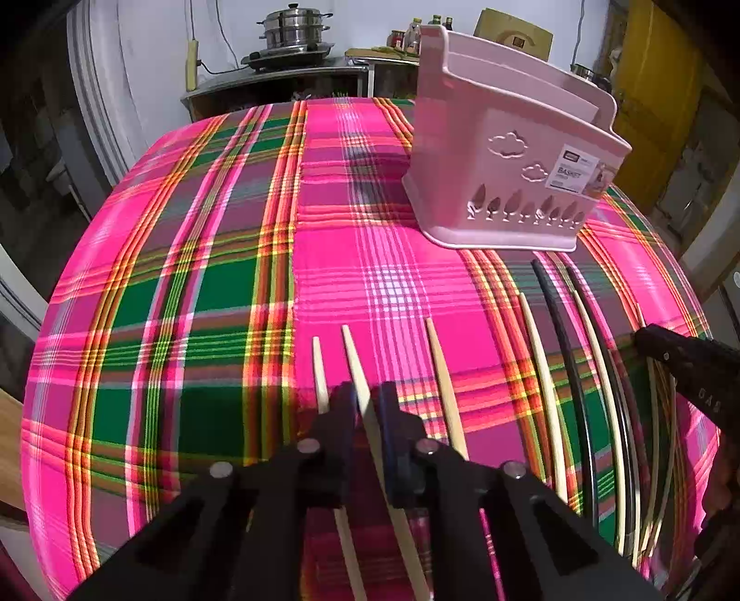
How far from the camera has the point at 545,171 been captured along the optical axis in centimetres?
13.1

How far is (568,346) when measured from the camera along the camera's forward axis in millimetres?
139

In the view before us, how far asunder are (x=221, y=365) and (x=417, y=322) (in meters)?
0.104

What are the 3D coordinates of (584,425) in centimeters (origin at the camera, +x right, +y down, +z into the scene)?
(12.2, 6.0, 11.5)

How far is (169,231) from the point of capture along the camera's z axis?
18.3 cm

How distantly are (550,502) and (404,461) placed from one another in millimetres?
44

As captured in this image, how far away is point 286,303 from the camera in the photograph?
0.491 feet

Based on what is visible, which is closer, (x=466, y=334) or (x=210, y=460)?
(x=210, y=460)

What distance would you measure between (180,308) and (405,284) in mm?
137

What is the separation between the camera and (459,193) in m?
0.151

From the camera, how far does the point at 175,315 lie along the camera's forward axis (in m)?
0.143

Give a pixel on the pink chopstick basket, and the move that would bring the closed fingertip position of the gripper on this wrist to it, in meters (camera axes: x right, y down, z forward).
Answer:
(508, 153), offset (0.079, -0.125, -0.008)

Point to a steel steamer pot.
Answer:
(293,27)

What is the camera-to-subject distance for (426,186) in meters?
0.175

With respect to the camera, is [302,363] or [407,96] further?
[407,96]

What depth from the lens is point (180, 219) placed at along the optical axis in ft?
0.629

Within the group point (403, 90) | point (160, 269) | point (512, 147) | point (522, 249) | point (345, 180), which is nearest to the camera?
point (512, 147)

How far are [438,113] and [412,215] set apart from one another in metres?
0.080

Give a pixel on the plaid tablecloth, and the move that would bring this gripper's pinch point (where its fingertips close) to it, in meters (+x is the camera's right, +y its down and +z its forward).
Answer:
(184,277), offset (-0.119, -0.061, 0.028)

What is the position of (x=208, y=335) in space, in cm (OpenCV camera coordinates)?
(-8.5, 1.0, 13.8)
